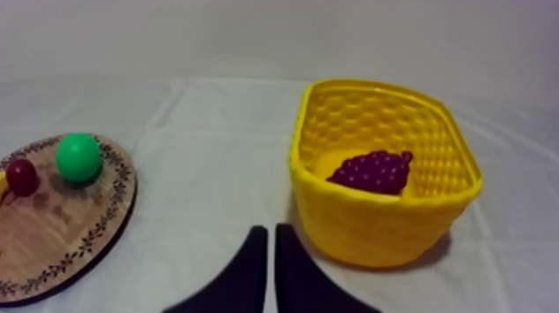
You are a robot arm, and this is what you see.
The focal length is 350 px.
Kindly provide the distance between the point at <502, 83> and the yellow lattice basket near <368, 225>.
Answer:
56.7 centimeters
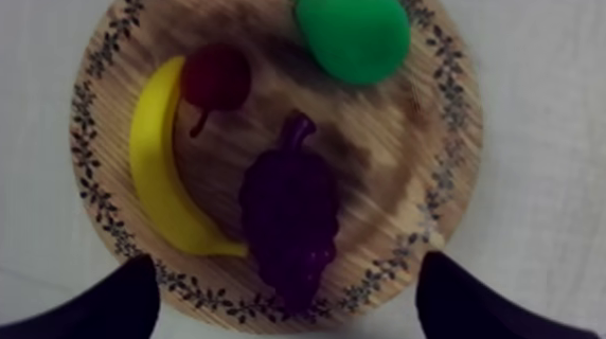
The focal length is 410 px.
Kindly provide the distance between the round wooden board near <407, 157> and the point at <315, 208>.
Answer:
7.9 centimeters
